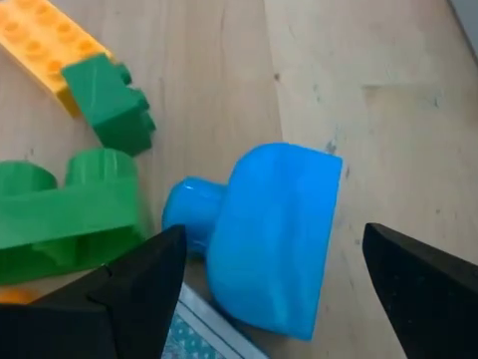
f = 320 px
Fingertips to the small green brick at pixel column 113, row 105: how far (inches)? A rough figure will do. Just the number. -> 3
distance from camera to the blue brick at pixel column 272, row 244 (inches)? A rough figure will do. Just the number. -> 4
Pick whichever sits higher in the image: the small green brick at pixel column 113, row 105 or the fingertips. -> the small green brick at pixel column 113, row 105
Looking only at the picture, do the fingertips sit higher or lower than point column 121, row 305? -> higher
